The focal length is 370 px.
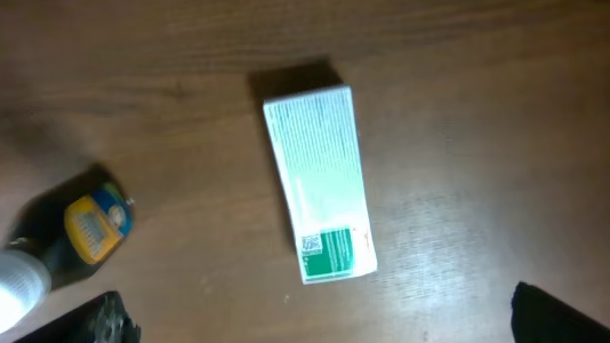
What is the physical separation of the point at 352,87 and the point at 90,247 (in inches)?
6.99

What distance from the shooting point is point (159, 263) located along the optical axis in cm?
26.7

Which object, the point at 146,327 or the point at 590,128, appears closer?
the point at 590,128

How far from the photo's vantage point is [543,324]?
76mm

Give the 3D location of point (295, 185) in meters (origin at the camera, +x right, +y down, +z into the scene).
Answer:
(-0.006, 0.009, 0.224)

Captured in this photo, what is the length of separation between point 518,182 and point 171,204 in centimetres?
24.2

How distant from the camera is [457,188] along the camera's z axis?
260 mm

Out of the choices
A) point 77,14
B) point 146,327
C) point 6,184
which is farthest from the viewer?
point 146,327

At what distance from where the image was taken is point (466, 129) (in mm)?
248

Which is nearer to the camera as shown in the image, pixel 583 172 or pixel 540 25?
pixel 540 25

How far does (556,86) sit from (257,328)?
0.897 ft

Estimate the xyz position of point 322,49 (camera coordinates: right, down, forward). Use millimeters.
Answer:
(11, -75, 229)

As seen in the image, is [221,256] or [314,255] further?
[221,256]

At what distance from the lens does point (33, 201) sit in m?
0.250

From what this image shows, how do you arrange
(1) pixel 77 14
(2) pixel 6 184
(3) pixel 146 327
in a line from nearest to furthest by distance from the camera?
(1) pixel 77 14, (2) pixel 6 184, (3) pixel 146 327

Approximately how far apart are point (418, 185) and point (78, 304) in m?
0.266

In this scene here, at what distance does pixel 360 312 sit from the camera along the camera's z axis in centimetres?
28.7

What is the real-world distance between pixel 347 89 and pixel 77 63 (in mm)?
165

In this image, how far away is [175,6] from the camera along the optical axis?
21.8 centimetres

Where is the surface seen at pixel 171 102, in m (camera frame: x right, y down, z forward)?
(-0.084, -0.044, 0.234)

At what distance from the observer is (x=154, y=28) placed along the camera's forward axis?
8.71 inches

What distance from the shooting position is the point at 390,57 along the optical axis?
9.12 inches

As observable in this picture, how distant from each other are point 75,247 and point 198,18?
144mm
